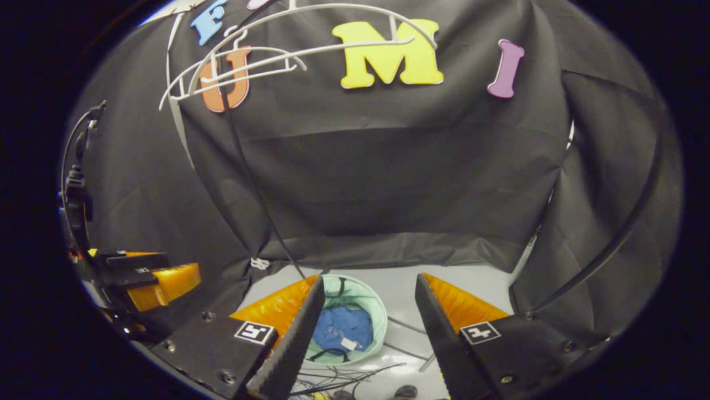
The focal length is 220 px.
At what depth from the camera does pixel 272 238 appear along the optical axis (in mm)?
1119

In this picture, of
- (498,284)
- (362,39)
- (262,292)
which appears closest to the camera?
(362,39)

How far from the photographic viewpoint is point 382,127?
70.4 centimetres

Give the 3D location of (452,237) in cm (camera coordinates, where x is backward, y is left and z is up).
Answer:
(-108.4, -55.0, -24.6)

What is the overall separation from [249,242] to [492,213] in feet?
4.412

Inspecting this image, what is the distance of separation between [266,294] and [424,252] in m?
0.948

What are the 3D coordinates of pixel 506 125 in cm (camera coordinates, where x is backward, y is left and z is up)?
(-62.7, -60.2, 33.8)

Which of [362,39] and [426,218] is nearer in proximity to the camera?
[362,39]

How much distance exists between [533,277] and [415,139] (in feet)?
2.804

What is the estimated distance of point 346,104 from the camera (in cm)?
65.7

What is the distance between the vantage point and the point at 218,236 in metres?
0.913

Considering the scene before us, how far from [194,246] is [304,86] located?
92.0 centimetres

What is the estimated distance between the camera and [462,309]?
0.303 feet

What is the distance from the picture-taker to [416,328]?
779 millimetres

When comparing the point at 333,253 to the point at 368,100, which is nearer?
the point at 368,100

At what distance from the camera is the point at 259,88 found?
62.0 cm

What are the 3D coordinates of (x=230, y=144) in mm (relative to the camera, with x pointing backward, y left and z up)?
(-775, 549, 270)

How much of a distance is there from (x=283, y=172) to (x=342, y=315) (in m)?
0.695

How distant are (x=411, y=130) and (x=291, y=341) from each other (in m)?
0.762

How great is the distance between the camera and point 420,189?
885 mm

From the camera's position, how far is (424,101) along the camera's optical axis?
24.27 inches

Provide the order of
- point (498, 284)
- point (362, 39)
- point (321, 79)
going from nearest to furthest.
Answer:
point (362, 39) < point (321, 79) < point (498, 284)

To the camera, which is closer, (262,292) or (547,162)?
(547,162)
